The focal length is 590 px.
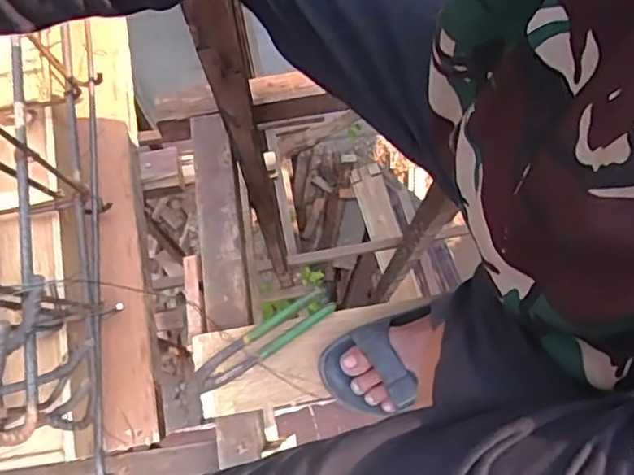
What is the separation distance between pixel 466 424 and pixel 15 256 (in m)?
0.650

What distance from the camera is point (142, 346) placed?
818 mm

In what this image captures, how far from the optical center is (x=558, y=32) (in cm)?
25.3

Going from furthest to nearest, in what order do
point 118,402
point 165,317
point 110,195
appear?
point 165,317 > point 110,195 > point 118,402

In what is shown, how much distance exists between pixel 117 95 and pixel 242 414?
565mm

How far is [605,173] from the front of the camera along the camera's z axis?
228mm

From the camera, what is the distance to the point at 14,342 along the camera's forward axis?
0.536 m

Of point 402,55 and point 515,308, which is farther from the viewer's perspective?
point 402,55

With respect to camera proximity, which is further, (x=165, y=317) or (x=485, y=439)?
(x=165, y=317)

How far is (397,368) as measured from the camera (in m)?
0.674

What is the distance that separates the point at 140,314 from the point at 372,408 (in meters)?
0.361

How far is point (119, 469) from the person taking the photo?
76.9cm

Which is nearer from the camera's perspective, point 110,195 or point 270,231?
point 110,195

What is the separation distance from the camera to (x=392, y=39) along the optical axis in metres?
0.568

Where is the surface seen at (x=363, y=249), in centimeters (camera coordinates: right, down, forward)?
(14.3, 3.6, 180.0)

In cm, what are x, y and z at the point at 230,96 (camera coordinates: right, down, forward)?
(-9.7, -15.8, 66.1)

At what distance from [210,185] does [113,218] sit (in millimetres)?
186

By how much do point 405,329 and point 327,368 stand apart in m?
0.103

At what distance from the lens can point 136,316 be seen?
2.736 ft

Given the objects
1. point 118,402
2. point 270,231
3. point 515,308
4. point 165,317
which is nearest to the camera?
point 515,308

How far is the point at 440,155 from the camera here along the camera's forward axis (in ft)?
2.007

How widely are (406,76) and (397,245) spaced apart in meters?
1.205

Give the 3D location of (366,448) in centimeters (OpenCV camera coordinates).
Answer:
(2.4, 9.9, 27.7)
